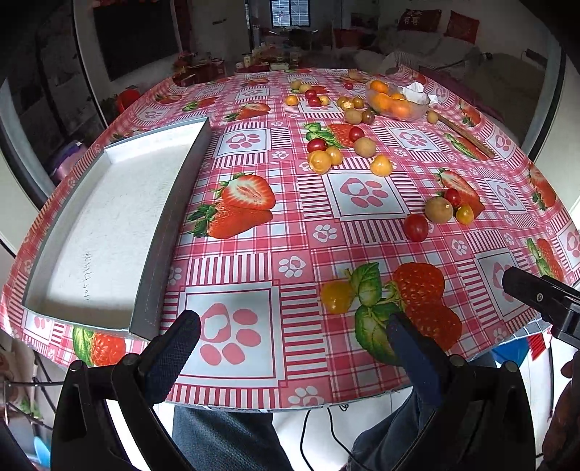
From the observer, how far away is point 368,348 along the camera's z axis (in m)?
0.125

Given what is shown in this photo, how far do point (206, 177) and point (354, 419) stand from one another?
792 mm

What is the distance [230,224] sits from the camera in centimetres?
18.8

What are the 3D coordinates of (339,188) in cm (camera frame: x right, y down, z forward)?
(4.6, -5.8, 21.0)

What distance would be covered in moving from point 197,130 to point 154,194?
12.2 cm

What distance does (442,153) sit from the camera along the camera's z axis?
0.838ft

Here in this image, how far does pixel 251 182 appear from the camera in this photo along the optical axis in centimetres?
22.0

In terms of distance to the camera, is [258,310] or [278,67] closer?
[258,310]

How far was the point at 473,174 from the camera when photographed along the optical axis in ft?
0.764

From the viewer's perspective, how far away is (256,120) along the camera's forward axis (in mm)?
313

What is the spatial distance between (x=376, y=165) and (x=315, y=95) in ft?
0.844

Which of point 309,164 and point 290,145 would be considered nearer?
point 309,164

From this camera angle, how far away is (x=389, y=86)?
327 mm

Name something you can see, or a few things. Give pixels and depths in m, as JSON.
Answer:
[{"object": "wooden stick", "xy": [468, 136], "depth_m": 0.291}, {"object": "white shallow box", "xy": [109, 232], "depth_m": 0.185}]

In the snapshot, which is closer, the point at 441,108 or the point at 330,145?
the point at 330,145

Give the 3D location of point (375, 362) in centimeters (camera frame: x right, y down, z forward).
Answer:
(5.1, 7.1, 11.8)

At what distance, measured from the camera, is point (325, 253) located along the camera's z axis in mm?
168

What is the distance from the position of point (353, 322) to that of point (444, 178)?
0.219m
